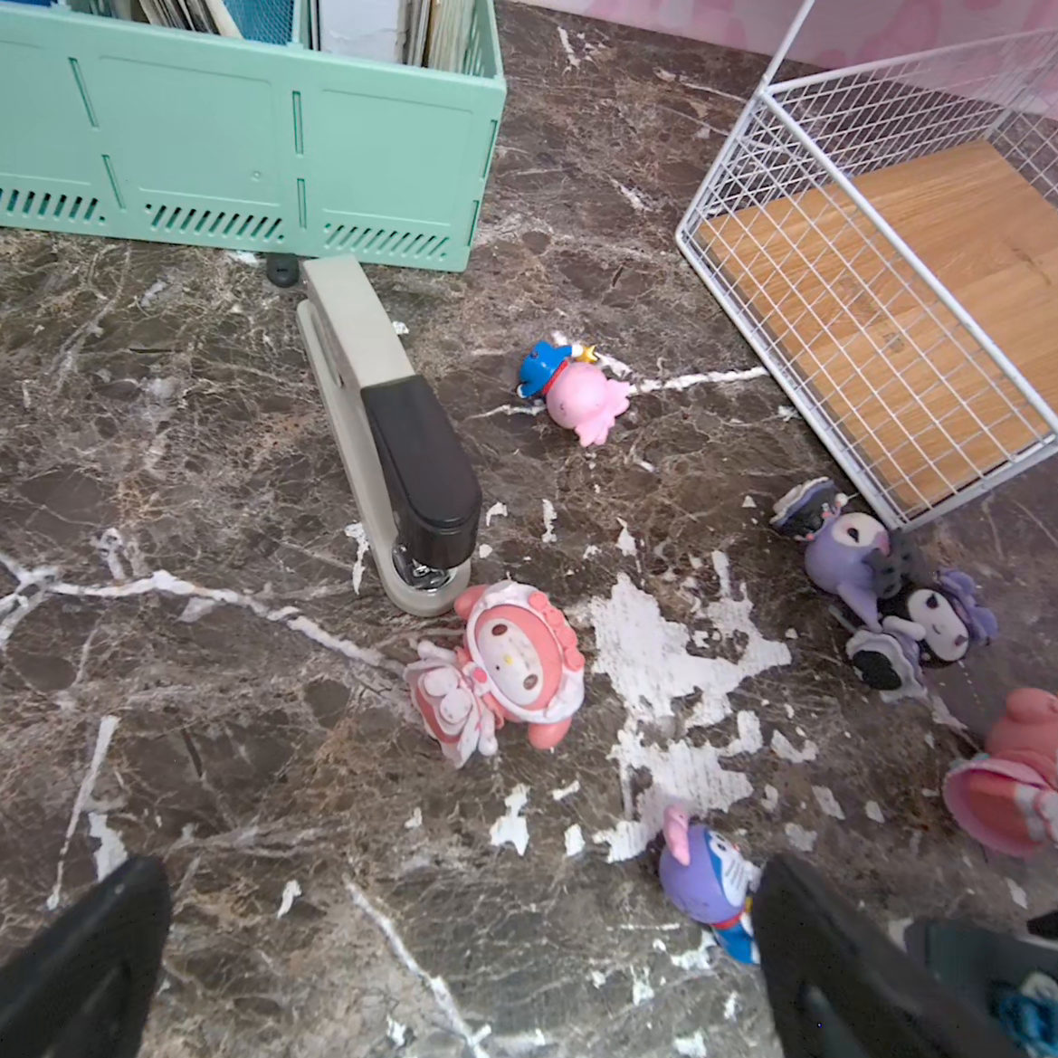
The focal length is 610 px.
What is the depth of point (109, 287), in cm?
27.9
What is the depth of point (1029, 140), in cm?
48.0
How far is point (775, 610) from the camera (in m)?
0.278
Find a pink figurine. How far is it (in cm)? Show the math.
Location: (559, 375)
Edge pixels: (531, 352), (615, 419)
Apparent size = √((615 - 531)² + (419 - 352)²) = 107 px
True size ≈ 4.8 cm
Distance = focal length × true size / apparent size = 610 × 4.8 / 107 = 27.4 cm
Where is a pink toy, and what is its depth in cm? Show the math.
Location: (510, 672)
Edge pixels: (410, 688), (580, 654)
Apparent size = √((580 - 410)² + (688 - 654)²) = 173 px
True size ≈ 6.0 cm
Distance = focal length × true size / apparent size = 610 × 6.0 / 173 = 21.2 cm
